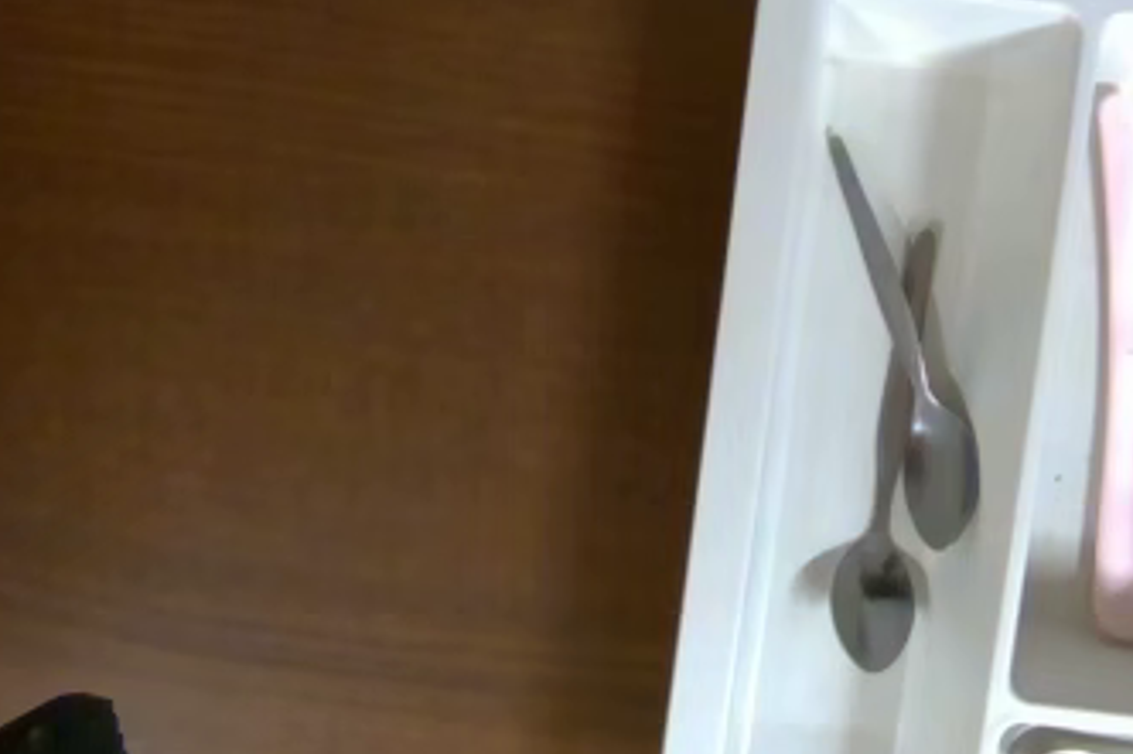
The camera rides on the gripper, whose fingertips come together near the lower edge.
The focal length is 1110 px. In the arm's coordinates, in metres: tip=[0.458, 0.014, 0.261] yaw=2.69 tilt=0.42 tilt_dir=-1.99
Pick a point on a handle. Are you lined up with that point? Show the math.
Handle: at (1124, 561)
Spot straight below the gripper: (670, 427)
Offset right in the picture: about 0.148 m
Offset up in the picture: about -0.041 m
Picture right, in the arm's axes = (cos(yaw), sin(yaw)) = (cos(2.69), sin(2.69)) = (-0.900, 0.436)
Picture up, in the arm's axes = (-sin(yaw), cos(yaw)) = (-0.436, -0.900)
Move = offset right * picture right + offset up * picture up = 0.148 * (-0.900, 0.436) + (-0.041) * (-0.436, -0.900) = (-0.115, 0.101) m
Target = tip + move = (0.458, 0.014) + (-0.115, 0.101) = (0.343, 0.115) m
Length of the move = sqrt((-0.115)^2 + 0.101^2) = 0.153 m
Lined up (within 0.02 m)? 0.153 >= 0.02, so no
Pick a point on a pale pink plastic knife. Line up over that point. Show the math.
Pale pink plastic knife: at (1131, 182)
Spot straight below the gripper: (670, 427)
Offset right in the picture: about 0.144 m
Offset up in the picture: about 0.081 m
Picture right, in the arm's axes = (cos(yaw), sin(yaw)) = (cos(2.69), sin(2.69)) = (-0.900, 0.436)
Picture up, in the arm's axes = (-sin(yaw), cos(yaw)) = (-0.436, -0.900)
Move = offset right * picture right + offset up * picture up = 0.144 * (-0.900, 0.436) + 0.081 * (-0.436, -0.900) = (-0.165, -0.010) m
Target = tip + move = (0.458, 0.014) + (-0.165, -0.010) = (0.293, 0.004) m
Length of the move = sqrt((-0.165)^2 + (-0.010)^2) = 0.165 m
Lined up before the move (within 0.02 m)? 0.165 >= 0.02, so no
